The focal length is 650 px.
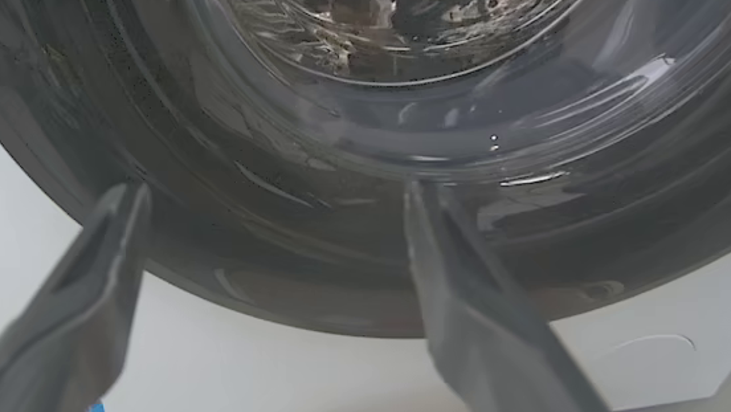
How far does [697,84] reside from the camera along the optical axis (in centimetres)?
36.8

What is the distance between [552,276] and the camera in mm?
401

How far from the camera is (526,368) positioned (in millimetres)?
73

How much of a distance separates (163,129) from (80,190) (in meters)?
0.048

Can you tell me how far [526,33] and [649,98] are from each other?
0.253 feet

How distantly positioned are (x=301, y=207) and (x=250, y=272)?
0.150ft

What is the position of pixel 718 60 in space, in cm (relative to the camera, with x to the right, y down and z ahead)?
(18.7, -7.8, 36.1)

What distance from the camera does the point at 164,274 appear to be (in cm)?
33.7

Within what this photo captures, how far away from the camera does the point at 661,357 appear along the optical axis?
588 mm

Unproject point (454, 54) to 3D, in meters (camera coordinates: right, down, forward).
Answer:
(0.052, -0.090, 0.388)

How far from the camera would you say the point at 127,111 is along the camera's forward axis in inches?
11.10

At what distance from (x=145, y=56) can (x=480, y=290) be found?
23.6 centimetres

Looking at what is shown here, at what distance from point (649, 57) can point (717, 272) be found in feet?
0.732

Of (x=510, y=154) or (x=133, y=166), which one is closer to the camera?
(x=133, y=166)

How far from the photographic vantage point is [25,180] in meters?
0.321

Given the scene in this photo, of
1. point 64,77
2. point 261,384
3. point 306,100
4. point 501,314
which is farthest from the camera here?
point 261,384

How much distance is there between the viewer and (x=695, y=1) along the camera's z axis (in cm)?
36.1

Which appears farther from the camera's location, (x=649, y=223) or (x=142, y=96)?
(x=649, y=223)

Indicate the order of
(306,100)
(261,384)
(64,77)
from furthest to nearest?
(261,384)
(306,100)
(64,77)

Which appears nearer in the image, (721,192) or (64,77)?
(64,77)

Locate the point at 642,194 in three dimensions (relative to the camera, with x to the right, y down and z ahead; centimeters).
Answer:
(15.7, -0.8, 38.9)

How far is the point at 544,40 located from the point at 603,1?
0.124 feet

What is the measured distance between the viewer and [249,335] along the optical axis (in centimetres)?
45.1
